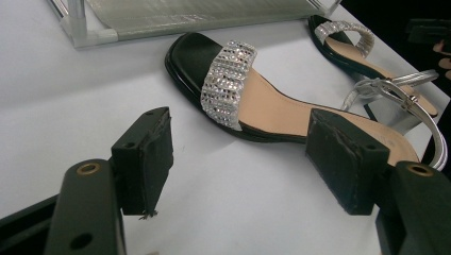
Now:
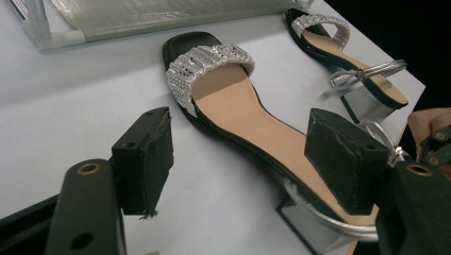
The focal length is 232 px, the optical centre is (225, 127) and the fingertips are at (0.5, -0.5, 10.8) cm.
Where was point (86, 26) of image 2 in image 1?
[119, 25]
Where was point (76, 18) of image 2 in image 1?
[109, 17]
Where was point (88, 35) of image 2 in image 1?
[121, 34]
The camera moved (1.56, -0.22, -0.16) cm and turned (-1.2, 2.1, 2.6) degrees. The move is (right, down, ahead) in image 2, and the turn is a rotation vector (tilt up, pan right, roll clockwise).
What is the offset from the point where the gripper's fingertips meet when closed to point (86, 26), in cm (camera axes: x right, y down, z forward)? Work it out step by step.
Same point in image 1: (119, 25)
Lens distortion: small
With the camera's turn undone = (119, 25) rotated by (1.2, -2.1, -2.6) degrees = (103, 22)
Parallax in x = 103 - 86 = 17 px
Pixels from centre = 103 - 225 = -122 px
Depth = (focal length * move right - pixels from centre * move ahead) / parallax = (232 * 1.56 - (-122) * (-0.16)) / 17 = (361.92 - 19.52) / 17 = 342.4 / 17 = 20.1 cm
Right of the camera ~ -12.2 cm
Down from the camera ~ -8.9 cm
Offset = (right, down, depth) - fingertips = (-12.2, -8.9, 20.1) - (0.5, -0.5, 10.8) = (-12.7, -8.4, 9.3) cm
Between the fingers? no
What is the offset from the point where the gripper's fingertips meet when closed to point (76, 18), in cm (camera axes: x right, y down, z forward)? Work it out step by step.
Same point in image 1: (109, 17)
Lens distortion: small
With the camera's turn undone = (109, 17) rotated by (1.2, -2.1, -2.6) degrees = (92, 14)
Parallax in x = 92 - 76 = 16 px
Pixels from centre = 92 - 225 = -133 px
Depth = (focal length * move right - pixels from centre * move ahead) / parallax = (232 * 1.56 - (-133) * (-0.16)) / 16 = (361.92 - 21.28) / 16 = 340.64 / 16 = 21.3 cm
Right of the camera ~ -13.9 cm
Down from the camera ~ -10.2 cm
Offset = (right, down, depth) - fingertips = (-13.9, -10.2, 21.3) - (0.5, -0.5, 10.8) = (-14.4, -9.7, 10.5) cm
Between the fingers? no
